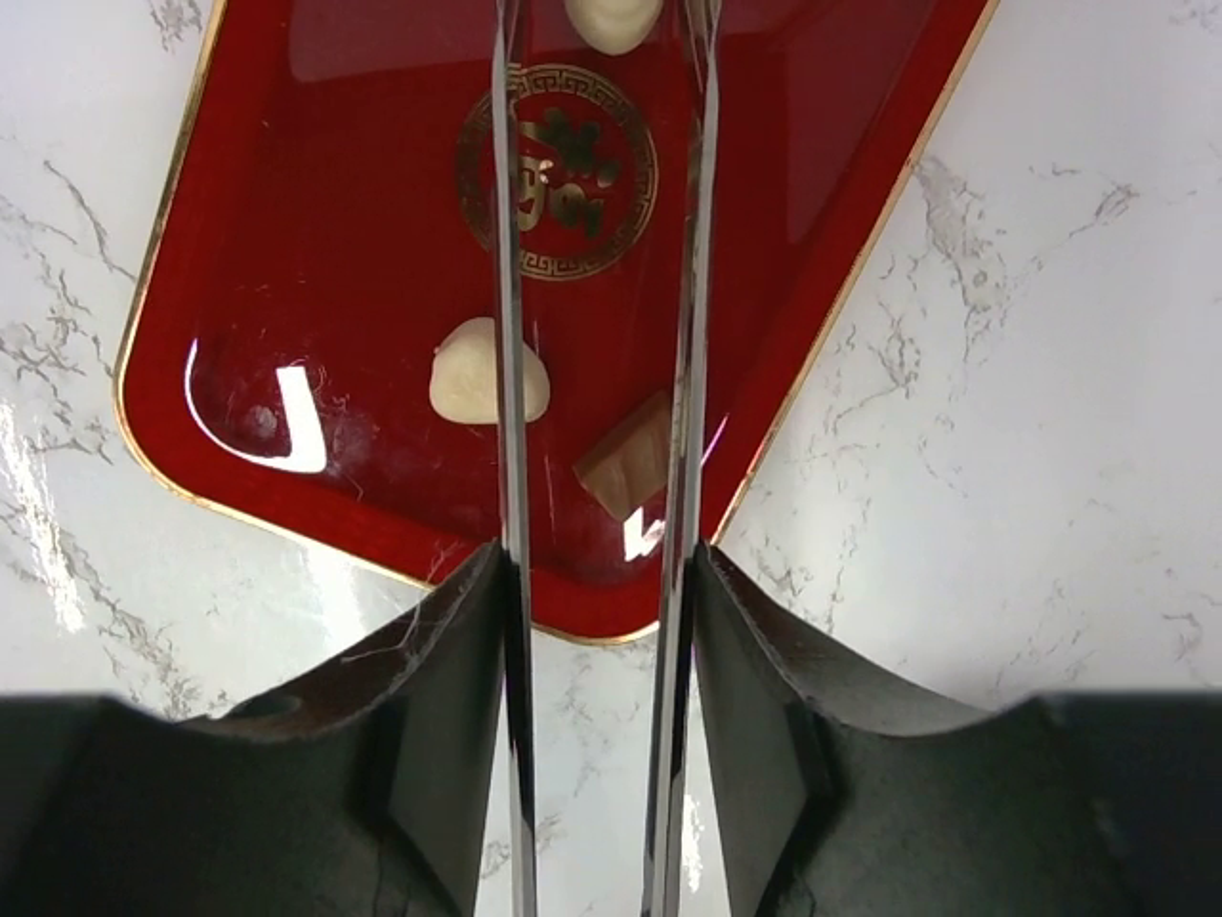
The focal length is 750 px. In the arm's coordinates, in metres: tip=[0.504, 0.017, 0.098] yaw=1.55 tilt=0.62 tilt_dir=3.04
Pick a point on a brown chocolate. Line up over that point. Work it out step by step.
Brown chocolate: pixel (621, 472)
Going straight down, the gripper lands at: (586, 477)
Error right in the picture ≈ 0.010 m
Error up in the picture ≈ 0.001 m
Picture right, in the arm's axes = (cos(yaw), sin(yaw)) = (cos(1.55), sin(1.55)) = (0.021, 1.000)
Picture up, in the arm's axes = (-sin(yaw), cos(yaw)) = (-1.000, 0.021)
Move = error right × picture right + error up × picture up = 0.010 × (0.021, 1.000) + 0.001 × (-1.000, 0.021) = (-0.001, 0.010) m
New position = tip + move = (0.504, 0.017) + (-0.001, 0.010) = (0.503, 0.027) m
Length of the move = √((-0.001)² + 0.010²) = 0.010 m
Lined up before moving (within 0.02 m)? 0.010 < 0.02, so yes
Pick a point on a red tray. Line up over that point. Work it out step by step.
Red tray: pixel (319, 256)
Going straight down, the gripper lands at: (586, 477)
Error right in the picture ≈ -0.072 m
Error up in the picture ≈ 0.061 m
Picture right, in the arm's axes = (cos(yaw), sin(yaw)) = (cos(1.55), sin(1.55)) = (0.021, 1.000)
Picture up, in the arm's axes = (-sin(yaw), cos(yaw)) = (-1.000, 0.021)
Move = error right × picture right + error up × picture up = -0.072 × (0.021, 1.000) + 0.061 × (-1.000, 0.021) = (-0.063, -0.071) m
New position = tip + move = (0.504, 0.017) + (-0.063, -0.071) = (0.441, -0.054) m
Length of the move = √((-0.063)² + (-0.071)²) = 0.095 m
Lined up before moving (within 0.02 m)? 0.095 ≥ 0.02, so no
